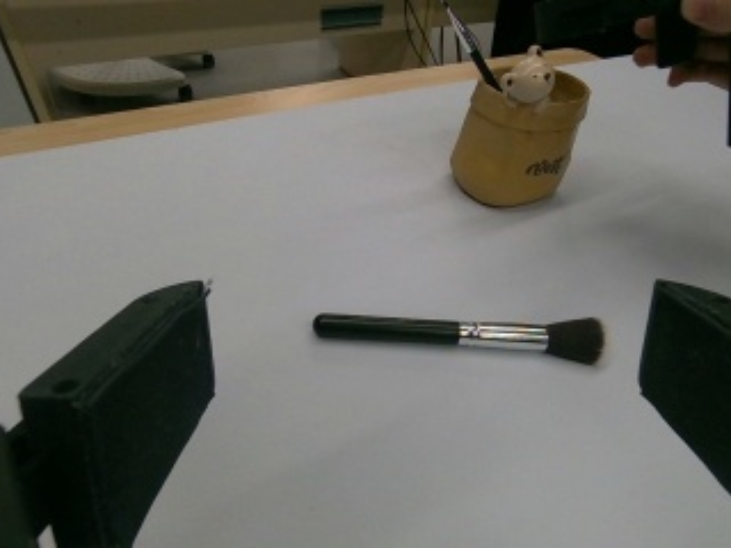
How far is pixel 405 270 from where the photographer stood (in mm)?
299

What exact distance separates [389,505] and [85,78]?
6.360 ft

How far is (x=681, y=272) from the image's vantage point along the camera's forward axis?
0.311 m

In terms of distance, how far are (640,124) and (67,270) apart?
0.501 meters

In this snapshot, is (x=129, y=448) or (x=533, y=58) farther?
(x=533, y=58)

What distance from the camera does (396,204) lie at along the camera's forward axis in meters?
0.351

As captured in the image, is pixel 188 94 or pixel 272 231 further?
pixel 188 94

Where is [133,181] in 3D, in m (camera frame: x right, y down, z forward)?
(-0.164, -0.065, 0.352)

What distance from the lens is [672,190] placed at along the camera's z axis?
0.388 meters

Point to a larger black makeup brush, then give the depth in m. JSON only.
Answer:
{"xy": [462, 334], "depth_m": 0.251}

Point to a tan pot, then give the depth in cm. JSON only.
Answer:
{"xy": [517, 142], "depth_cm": 32.0}

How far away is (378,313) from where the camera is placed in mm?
271

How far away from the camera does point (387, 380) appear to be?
238 mm

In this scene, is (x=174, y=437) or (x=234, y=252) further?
(x=234, y=252)

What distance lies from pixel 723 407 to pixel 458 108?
444mm

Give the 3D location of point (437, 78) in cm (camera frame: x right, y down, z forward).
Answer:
(8.6, -23.3, 58.9)

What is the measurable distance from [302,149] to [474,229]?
157 mm

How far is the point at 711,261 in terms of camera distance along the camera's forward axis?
1.058 ft

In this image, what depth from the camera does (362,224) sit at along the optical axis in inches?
13.00
